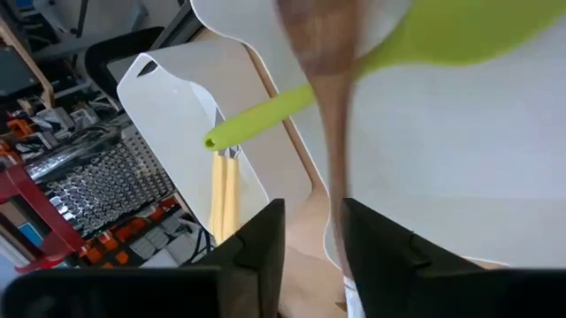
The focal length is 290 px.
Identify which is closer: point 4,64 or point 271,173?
point 271,173

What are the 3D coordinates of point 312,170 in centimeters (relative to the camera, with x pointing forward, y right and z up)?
(28.0, 2.8, -0.9)

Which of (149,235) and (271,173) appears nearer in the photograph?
(271,173)

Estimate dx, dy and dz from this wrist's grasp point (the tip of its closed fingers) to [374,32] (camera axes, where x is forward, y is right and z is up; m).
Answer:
(0.050, 0.040, 0.091)

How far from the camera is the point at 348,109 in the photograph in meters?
0.206

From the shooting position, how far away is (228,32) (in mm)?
146

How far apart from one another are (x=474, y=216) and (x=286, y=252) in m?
0.307

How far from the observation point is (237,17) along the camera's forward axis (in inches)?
5.85

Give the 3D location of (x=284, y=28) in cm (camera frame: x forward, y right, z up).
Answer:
(15.9, 0.0, 7.4)

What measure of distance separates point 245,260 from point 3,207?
14.85 inches

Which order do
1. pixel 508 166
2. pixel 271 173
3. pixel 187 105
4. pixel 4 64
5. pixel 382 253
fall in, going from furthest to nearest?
pixel 4 64 → pixel 187 105 → pixel 271 173 → pixel 508 166 → pixel 382 253

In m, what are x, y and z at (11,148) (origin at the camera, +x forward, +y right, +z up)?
(1.459, -1.407, 0.061)

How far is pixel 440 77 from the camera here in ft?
0.524

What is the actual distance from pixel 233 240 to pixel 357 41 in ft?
0.458

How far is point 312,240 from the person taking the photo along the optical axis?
36.1cm

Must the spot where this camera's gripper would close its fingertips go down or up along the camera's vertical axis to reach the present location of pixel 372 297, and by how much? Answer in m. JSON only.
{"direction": "down", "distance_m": 0.018}

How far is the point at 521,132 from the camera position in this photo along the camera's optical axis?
0.485 ft

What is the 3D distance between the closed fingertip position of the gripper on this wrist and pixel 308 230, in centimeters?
25.8

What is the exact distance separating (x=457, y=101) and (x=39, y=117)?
1.948m

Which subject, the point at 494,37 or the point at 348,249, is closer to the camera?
the point at 348,249

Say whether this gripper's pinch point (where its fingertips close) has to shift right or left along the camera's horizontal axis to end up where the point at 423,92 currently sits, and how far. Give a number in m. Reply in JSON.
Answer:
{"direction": "right", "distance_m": 0.073}

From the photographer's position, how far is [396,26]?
0.506ft

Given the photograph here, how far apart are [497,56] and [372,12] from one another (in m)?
0.065

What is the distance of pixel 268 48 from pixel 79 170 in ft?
0.950

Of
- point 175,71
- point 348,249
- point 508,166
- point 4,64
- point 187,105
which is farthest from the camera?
point 4,64

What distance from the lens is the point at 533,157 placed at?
0.494 feet

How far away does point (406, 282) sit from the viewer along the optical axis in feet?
0.194
